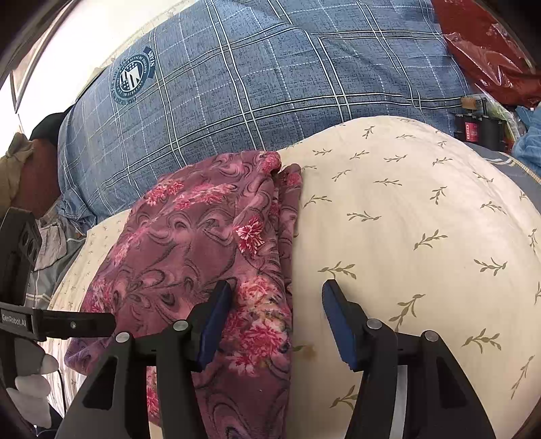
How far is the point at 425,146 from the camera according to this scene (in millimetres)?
181

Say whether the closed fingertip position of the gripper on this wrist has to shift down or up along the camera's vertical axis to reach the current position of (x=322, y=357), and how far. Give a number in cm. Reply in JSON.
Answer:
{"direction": "down", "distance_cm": 3.1}

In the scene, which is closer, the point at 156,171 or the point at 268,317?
the point at 268,317

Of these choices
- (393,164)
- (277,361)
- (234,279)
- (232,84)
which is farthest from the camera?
(232,84)

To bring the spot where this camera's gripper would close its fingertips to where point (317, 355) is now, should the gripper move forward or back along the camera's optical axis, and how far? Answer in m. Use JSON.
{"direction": "back", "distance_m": 0.034}

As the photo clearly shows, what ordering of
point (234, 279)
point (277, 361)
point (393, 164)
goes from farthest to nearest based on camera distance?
point (393, 164) > point (234, 279) > point (277, 361)

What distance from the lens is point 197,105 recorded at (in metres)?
0.319

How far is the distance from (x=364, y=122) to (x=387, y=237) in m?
0.220

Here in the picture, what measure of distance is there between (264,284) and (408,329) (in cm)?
8.4

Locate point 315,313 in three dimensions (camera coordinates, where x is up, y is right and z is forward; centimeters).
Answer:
(-4.9, 2.5, 11.3)

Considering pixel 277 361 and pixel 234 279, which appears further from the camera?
pixel 234 279

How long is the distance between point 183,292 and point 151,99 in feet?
1.408

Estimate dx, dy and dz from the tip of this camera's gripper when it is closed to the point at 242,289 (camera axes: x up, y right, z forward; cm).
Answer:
(0.3, -1.8, -1.6)

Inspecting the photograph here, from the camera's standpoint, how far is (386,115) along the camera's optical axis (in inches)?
9.96

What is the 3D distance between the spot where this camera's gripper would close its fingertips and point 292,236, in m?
0.049

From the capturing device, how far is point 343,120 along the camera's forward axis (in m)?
0.296

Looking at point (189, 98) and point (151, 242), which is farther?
point (189, 98)

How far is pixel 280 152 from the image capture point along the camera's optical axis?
31.5 cm

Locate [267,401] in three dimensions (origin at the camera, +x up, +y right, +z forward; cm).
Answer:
(-8.1, -0.2, 7.3)

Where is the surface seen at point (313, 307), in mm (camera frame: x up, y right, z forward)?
(-46, 24, 116)

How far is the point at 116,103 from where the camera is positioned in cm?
33.2

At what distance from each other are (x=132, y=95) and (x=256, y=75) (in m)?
0.302

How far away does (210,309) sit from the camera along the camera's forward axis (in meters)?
0.088

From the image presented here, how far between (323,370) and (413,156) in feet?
0.711

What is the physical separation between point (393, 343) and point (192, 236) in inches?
5.58

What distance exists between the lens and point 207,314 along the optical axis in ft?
0.276

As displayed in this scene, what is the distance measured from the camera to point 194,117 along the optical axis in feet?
1.081
